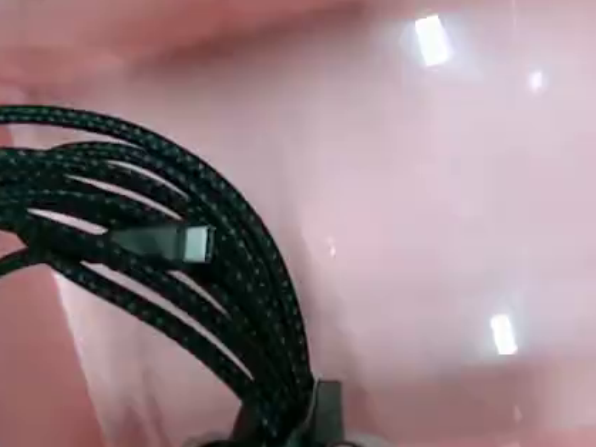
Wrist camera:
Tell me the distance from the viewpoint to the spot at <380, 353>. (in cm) It's roughly 26.9 centimetres from the lens.
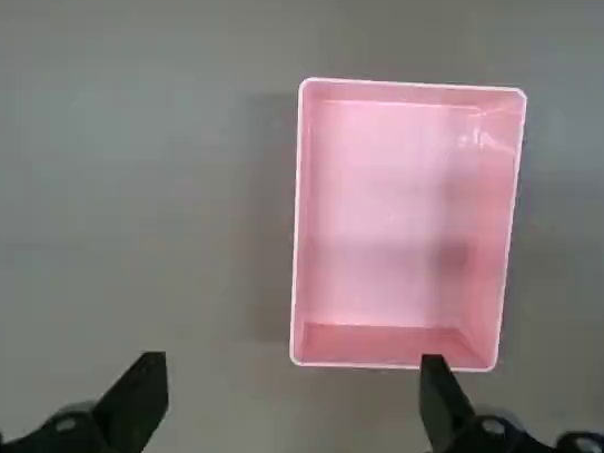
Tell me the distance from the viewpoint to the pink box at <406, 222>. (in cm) It's roughly 56.7 centimetres from the lens.
